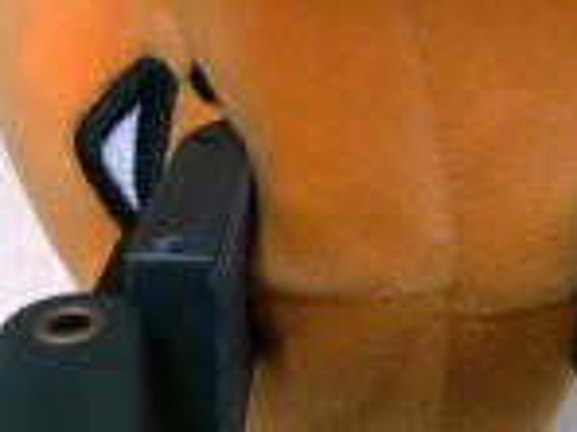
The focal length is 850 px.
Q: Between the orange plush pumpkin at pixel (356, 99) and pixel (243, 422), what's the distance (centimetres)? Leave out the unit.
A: 3.5
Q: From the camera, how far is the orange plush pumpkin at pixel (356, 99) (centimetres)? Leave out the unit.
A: 7.9
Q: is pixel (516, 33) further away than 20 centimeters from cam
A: No.
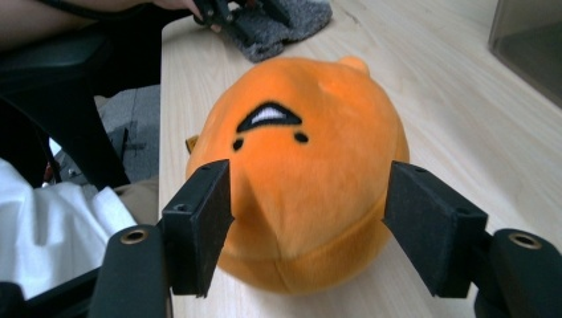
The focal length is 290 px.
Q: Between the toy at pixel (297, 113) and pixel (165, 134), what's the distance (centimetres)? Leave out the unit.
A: 20.2
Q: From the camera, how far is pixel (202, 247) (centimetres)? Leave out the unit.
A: 7.2
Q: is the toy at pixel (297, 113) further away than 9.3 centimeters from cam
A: Yes.
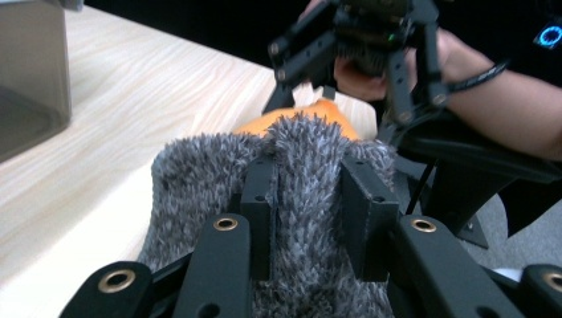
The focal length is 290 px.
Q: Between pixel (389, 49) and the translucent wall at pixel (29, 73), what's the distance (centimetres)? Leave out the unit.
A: 25.9
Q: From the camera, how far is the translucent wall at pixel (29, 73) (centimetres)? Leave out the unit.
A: 21.2
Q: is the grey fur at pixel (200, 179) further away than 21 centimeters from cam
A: No.
